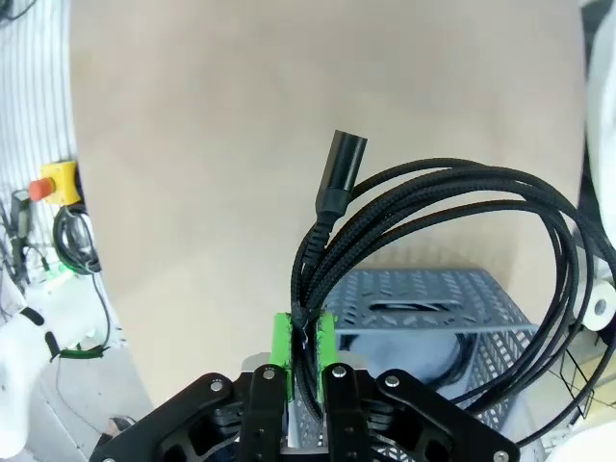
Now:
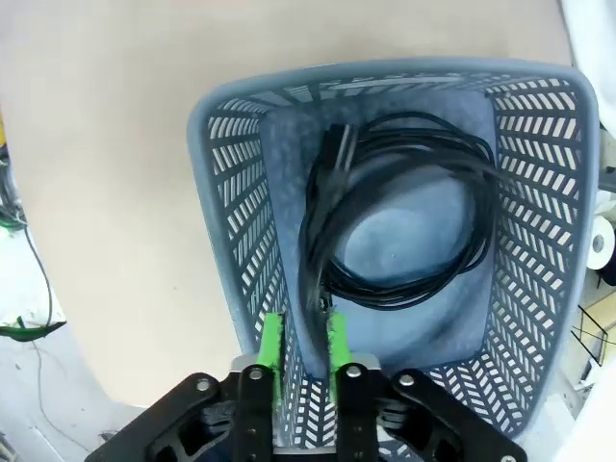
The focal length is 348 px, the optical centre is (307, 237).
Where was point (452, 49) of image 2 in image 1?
[468, 240]
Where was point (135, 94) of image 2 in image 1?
[217, 237]
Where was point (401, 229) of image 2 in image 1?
[404, 355]
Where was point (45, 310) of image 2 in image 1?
[103, 333]
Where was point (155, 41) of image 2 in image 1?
[235, 200]
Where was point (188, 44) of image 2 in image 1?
[263, 210]
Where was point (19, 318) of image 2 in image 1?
[78, 344]
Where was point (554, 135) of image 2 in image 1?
[515, 338]
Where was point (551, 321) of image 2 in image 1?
hidden
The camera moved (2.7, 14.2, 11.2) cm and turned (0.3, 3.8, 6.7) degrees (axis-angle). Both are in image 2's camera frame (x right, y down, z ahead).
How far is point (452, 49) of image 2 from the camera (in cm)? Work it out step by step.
In image 1: (468, 240)
Lens distortion: too large to triangulate
Depth ≈ 24.1 cm
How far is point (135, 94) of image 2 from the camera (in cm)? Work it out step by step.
In image 1: (217, 237)
Lens distortion: too large to triangulate
Depth ≈ 26.4 cm
